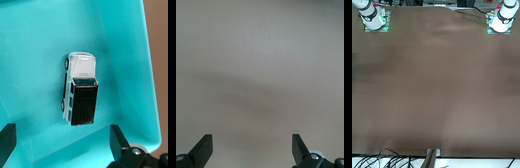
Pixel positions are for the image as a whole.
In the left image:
> can u tell if the jeep seen at (80, 88) is left or right of gripper
right
> How far should the fingers shift up or down, in the wrist frame, to be in line with the jeep seen at (80, 88) (millimeters)? Roughly is fine. Leave out the unit. Use signs: + is down.
-18
> How far is the jeep seen at (80, 88) from where the picture was taken (millimeters)? Roughly is fine. Leave out the unit.
260
